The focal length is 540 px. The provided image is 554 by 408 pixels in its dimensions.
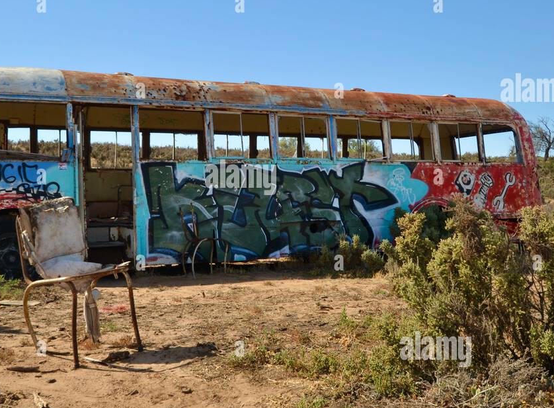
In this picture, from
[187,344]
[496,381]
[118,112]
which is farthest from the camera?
[118,112]

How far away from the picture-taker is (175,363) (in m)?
4.47

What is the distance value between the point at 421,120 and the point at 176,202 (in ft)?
16.9

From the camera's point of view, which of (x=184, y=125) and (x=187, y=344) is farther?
(x=184, y=125)

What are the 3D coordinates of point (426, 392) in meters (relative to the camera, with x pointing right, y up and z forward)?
(0.98, -1.24, 3.63)

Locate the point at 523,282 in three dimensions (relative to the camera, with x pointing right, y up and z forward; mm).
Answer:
(1678, -539, 3820)

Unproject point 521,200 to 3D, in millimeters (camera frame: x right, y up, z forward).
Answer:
(5065, 82, 11638)

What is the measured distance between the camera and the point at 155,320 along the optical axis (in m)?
5.93

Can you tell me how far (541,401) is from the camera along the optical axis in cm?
343

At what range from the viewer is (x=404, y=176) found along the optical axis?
1070 cm

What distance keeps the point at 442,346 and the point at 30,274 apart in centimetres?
627

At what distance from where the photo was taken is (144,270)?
932 centimetres

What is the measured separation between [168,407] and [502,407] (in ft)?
6.89

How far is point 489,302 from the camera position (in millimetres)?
3964

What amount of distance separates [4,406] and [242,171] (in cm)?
629

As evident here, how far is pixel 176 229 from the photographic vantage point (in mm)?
8726

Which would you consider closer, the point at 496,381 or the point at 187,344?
the point at 496,381

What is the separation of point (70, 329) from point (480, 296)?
397 centimetres

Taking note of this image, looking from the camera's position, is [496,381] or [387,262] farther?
[387,262]

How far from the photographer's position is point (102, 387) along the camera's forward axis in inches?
152

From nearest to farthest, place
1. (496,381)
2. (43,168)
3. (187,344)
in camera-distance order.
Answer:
(496,381), (187,344), (43,168)

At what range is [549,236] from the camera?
379 cm

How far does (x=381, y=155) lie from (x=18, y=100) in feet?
21.7
